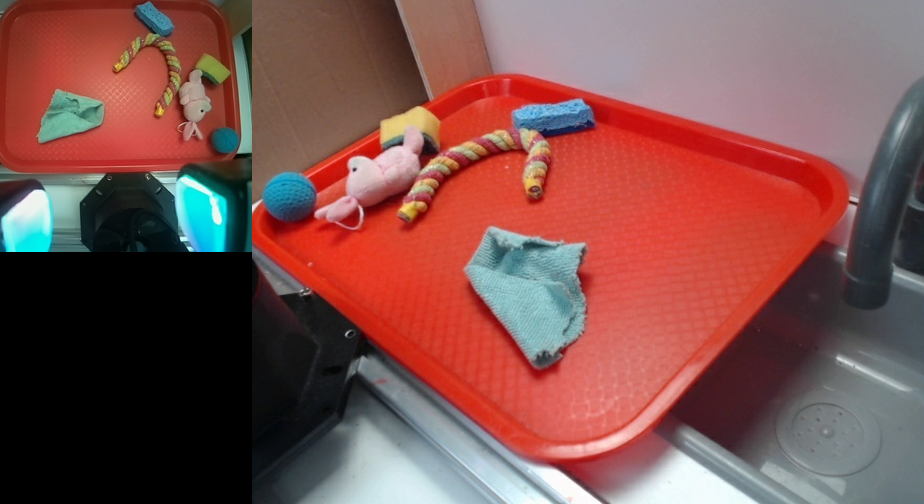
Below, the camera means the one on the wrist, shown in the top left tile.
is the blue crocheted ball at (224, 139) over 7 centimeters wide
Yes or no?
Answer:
No.
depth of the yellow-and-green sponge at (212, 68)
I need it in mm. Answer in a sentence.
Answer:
The z-distance from the camera to the yellow-and-green sponge at (212, 68) is 275 millimeters.
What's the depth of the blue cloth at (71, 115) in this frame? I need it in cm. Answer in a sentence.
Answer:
Seen from the camera, the blue cloth at (71, 115) lies at a depth of 28.1 centimeters.
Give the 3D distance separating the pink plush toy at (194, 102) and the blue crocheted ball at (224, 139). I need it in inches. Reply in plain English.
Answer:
Straight-line distance, the pink plush toy at (194, 102) to the blue crocheted ball at (224, 139): 3.1 inches.
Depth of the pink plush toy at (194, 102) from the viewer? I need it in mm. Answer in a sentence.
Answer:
Measured from the camera, the pink plush toy at (194, 102) is 271 millimeters away.
